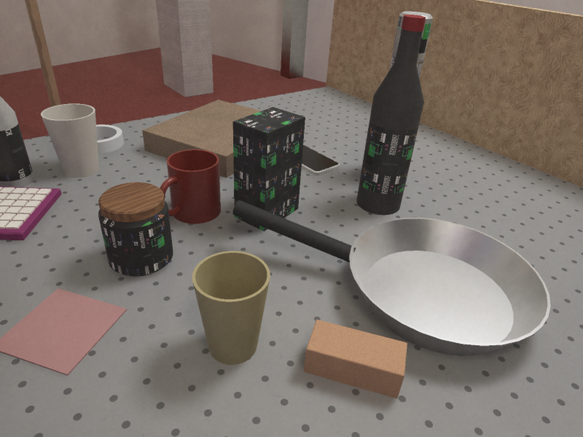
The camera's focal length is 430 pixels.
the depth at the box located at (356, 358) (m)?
about 0.429 m

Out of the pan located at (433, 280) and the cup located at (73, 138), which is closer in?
the pan

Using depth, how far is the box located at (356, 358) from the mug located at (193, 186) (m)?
about 0.349 m

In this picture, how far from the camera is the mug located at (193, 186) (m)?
about 0.638 m

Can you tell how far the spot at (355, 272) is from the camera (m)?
about 0.535 m

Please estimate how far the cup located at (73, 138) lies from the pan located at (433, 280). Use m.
about 0.615 m

